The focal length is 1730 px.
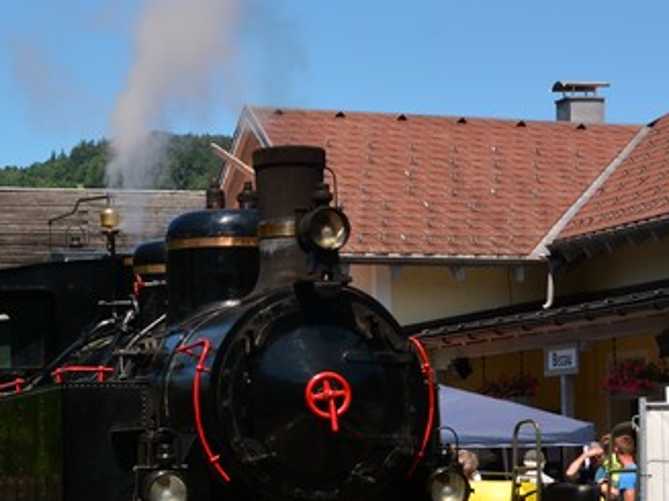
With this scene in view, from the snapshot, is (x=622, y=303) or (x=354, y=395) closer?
(x=354, y=395)

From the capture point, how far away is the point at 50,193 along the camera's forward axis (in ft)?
132

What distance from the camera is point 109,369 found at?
10.8 metres

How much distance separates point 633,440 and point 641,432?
3.44 meters

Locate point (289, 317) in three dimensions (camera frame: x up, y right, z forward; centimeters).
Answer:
(-37, -25, 958)

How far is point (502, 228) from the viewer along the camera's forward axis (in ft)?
79.3

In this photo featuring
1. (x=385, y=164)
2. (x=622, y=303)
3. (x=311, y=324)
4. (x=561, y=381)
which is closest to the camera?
(x=311, y=324)

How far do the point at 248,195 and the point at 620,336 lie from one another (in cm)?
920

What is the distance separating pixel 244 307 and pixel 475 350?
12.2 meters

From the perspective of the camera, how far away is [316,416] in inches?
374

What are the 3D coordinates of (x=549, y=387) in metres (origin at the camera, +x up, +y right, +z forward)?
(-1.82, 2.83, 23.27)

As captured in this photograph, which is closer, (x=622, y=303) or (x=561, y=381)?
(x=622, y=303)

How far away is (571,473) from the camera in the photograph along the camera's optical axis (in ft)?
47.1

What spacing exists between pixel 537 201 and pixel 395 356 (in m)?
15.4

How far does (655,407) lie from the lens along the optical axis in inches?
433

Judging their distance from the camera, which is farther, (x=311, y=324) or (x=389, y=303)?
(x=389, y=303)

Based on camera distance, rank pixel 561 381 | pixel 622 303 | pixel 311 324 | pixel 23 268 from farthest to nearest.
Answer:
pixel 561 381
pixel 622 303
pixel 23 268
pixel 311 324

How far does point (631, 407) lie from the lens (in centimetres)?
2157

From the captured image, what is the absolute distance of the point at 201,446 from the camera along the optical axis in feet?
30.6

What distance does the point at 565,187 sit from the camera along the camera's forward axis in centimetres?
2555

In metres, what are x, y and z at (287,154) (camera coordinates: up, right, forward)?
(0.55, -0.27, 10.01)

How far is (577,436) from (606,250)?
7.12 meters

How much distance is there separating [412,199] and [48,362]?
515 inches
